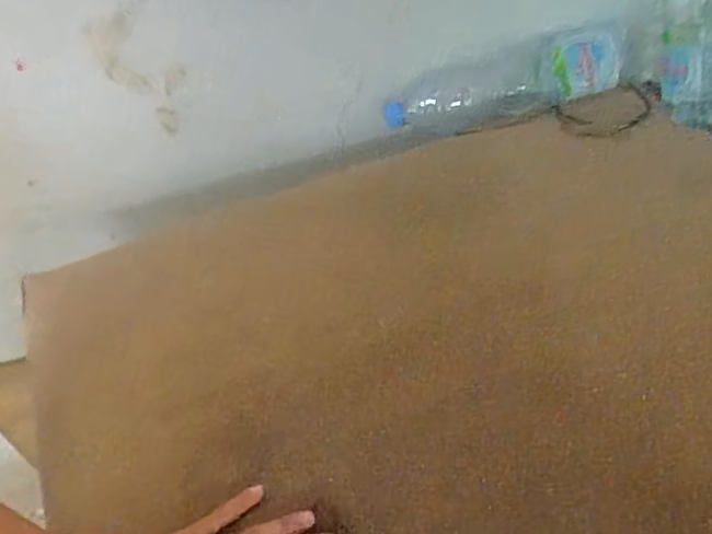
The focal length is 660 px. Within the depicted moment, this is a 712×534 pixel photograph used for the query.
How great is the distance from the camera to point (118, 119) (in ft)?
2.624

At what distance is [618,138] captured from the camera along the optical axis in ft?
2.658

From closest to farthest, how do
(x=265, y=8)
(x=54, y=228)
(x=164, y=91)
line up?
(x=265, y=8)
(x=164, y=91)
(x=54, y=228)

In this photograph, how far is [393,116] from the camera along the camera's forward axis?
832 mm

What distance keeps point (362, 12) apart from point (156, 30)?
22.9 centimetres

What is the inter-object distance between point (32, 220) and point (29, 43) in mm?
245

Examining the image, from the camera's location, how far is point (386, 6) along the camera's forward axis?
74.1 cm

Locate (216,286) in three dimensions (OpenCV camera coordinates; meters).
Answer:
(-0.201, 0.028, 0.943)

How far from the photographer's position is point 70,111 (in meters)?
0.789

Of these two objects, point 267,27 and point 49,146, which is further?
point 49,146

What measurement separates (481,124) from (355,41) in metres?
0.189

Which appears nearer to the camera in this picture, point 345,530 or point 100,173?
point 345,530

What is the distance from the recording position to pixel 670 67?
0.767m

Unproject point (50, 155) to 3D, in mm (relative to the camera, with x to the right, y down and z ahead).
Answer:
(-381, -139, 820)

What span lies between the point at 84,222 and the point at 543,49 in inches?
25.26

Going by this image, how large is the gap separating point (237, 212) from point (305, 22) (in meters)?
0.276

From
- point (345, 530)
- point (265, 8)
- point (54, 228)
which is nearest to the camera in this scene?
point (345, 530)

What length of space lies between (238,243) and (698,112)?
0.610 m

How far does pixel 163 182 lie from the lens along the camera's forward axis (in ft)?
2.833

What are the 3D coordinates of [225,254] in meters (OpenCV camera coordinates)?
(-0.184, -0.018, 0.924)

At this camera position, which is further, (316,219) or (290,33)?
(316,219)

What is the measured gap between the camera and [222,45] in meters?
0.744

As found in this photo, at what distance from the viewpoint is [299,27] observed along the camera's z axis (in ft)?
2.435
